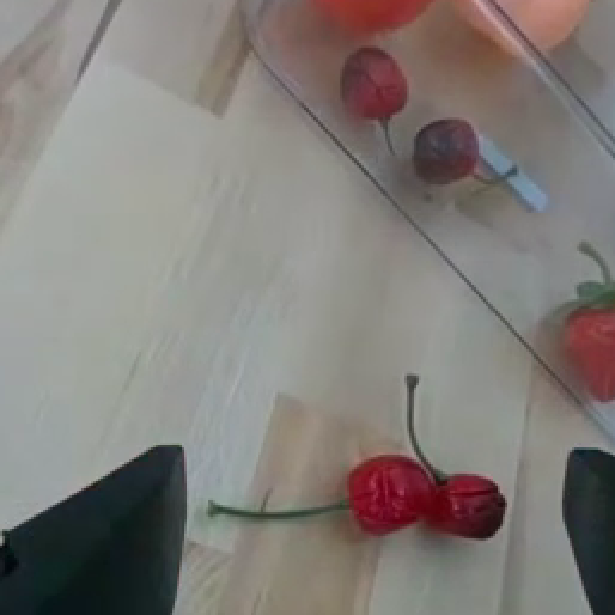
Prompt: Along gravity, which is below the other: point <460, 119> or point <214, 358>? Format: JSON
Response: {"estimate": "point <214, 358>"}

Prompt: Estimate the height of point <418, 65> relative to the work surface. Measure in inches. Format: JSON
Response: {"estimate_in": 0.9}

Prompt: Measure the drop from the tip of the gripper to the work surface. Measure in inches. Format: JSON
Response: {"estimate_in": 4.2}

